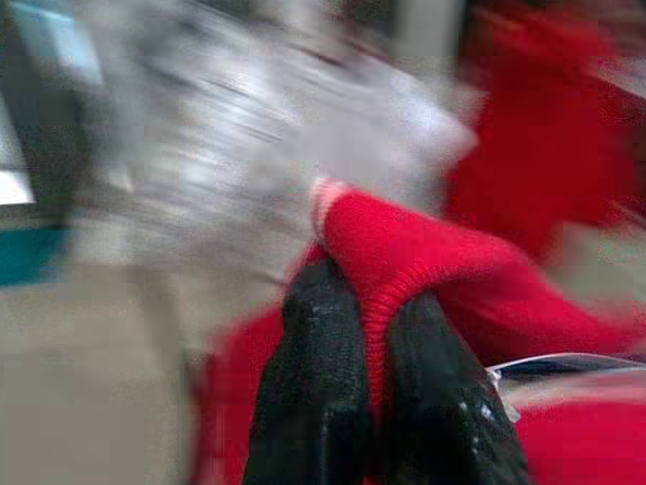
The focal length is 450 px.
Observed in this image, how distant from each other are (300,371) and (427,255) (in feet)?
0.093

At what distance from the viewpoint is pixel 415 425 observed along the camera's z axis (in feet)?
0.190

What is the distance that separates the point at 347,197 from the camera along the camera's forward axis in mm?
94

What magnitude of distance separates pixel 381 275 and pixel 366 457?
0.027m

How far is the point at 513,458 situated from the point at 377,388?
0.064 feet

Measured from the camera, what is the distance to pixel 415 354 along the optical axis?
61mm

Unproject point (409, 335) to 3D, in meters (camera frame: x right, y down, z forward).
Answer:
(0.012, 0.013, 0.063)

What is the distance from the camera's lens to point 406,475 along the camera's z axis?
0.202ft

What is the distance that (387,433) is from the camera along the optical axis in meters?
0.064

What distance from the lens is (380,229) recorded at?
79mm

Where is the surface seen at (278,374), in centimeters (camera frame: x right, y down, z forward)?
(-0.6, 1.8, 6.2)

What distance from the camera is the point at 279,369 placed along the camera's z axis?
0.204 feet

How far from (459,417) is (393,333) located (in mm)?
14

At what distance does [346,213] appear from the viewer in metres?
0.088

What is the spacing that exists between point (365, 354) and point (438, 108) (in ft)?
1.637

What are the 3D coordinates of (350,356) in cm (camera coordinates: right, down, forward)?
(0.4, 1.6, 6.0)

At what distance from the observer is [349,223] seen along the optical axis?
0.084 meters

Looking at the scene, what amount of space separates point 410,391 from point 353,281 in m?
0.021
